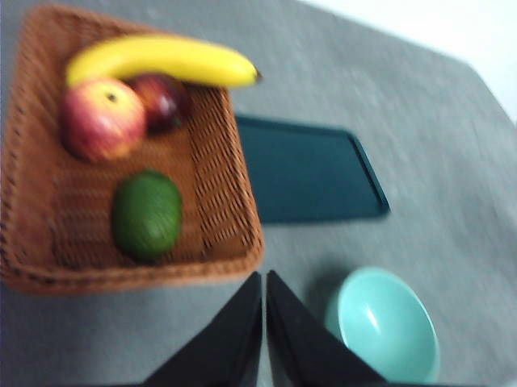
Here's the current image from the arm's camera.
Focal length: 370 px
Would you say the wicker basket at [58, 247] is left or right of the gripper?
Left.
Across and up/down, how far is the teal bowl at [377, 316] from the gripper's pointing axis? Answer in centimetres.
Right by 12.4 cm; down by 19.9 cm.
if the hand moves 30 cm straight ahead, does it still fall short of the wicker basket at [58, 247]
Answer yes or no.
No.
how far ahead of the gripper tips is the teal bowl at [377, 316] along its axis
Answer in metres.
Roughly 0.230 m.
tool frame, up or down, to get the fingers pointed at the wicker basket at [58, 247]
Down.
